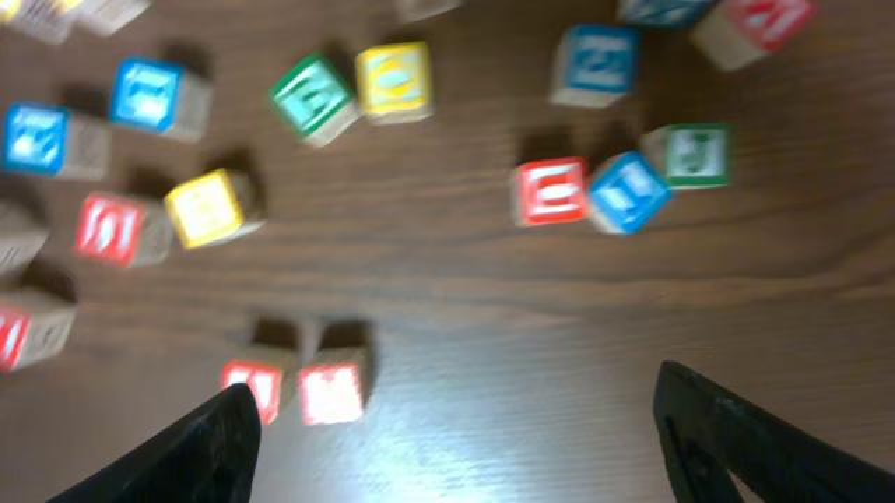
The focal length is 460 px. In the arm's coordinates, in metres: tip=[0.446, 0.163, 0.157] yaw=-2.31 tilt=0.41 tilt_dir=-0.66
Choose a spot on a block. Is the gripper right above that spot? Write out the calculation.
Block: at (58, 141)
Going straight down, the gripper lands at: (453, 304)
Error right in the picture: about -0.199 m
Error up in the picture: about 0.084 m
Picture right, in the arm's axes = (cos(yaw), sin(yaw)) = (cos(-2.31), sin(-2.31)) = (-0.674, -0.739)
Picture up, in the arm's axes = (-sin(yaw), cos(yaw)) = (0.739, -0.674)
Move = error right * picture right + error up * picture up = -0.199 * (-0.674, -0.739) + 0.084 * (0.739, -0.674) = (0.196, 0.090) m
Goal = tip + move = (0.446, 0.163) + (0.196, 0.090) = (0.642, 0.253) m
Length of the move = sqrt(0.196^2 + 0.090^2) = 0.216 m
Lined up (within 0.02 m)? 0.216 >= 0.02, so no
